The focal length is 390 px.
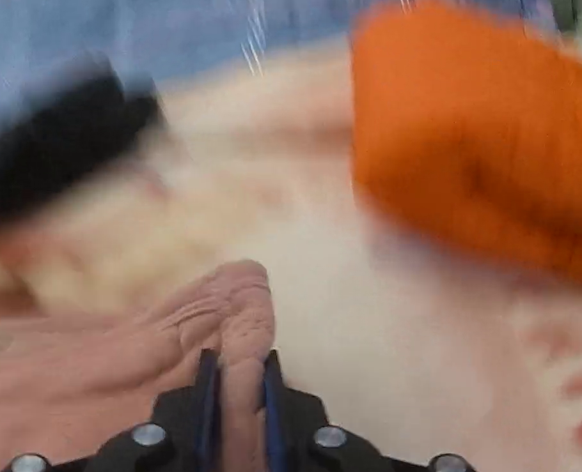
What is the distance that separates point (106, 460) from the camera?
0.062m

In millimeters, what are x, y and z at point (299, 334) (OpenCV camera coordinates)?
(5, 48, 188)

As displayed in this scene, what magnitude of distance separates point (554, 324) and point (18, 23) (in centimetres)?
117.8

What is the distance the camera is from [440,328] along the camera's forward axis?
18.0 centimetres

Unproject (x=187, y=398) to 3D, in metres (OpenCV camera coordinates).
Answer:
(-0.025, 0.041, 0.090)

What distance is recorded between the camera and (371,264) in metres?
0.216

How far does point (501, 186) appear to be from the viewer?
19.3cm

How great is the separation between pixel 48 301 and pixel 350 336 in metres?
0.189

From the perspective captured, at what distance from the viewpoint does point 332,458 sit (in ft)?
0.232

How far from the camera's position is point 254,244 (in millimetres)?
235

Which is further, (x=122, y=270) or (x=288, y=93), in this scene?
(x=288, y=93)

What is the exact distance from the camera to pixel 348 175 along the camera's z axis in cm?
30.3

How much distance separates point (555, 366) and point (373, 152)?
0.151 metres

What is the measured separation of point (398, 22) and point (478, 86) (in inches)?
7.46

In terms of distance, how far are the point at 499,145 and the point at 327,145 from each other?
0.710 ft

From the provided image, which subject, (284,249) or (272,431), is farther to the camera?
(284,249)

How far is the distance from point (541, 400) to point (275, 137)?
13.33 inches

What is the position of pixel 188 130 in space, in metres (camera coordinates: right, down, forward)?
(-0.119, -0.127, 0.444)

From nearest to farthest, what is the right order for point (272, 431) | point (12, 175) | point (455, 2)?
point (272, 431)
point (12, 175)
point (455, 2)

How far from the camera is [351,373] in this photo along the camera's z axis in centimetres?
17.0

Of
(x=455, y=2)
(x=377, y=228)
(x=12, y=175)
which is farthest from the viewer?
(x=455, y=2)

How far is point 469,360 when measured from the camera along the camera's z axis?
16.5cm

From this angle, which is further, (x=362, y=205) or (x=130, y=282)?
(x=362, y=205)
